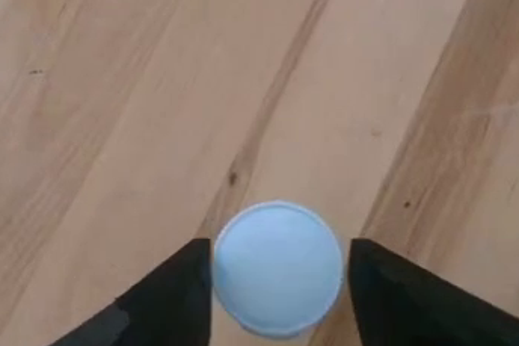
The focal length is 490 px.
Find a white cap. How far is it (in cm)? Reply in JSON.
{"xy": [278, 257], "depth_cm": 10.0}
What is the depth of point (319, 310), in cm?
9.9
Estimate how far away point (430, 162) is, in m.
0.16
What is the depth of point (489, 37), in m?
0.16
